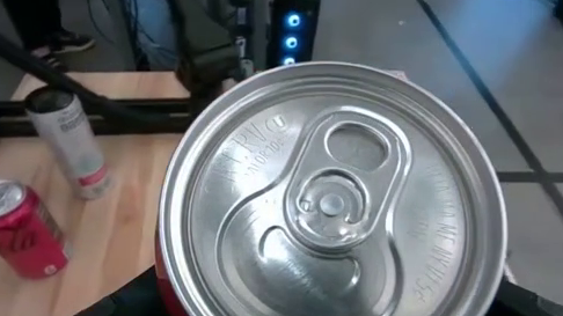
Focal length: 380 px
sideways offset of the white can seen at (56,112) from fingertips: 273 millimeters left
